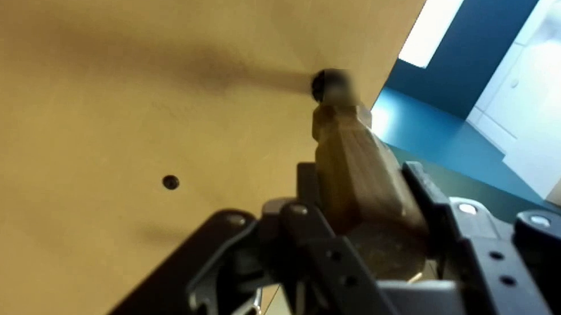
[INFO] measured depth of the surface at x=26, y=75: 0.3 m.
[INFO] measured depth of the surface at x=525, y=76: 2.4 m.
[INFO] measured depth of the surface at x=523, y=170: 2.1 m.
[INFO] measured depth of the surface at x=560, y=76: 2.2 m.
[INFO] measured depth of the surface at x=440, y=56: 2.8 m.
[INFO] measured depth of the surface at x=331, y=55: 0.3 m.
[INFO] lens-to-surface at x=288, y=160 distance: 0.3 m.
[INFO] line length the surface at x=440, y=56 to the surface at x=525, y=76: 0.5 m.
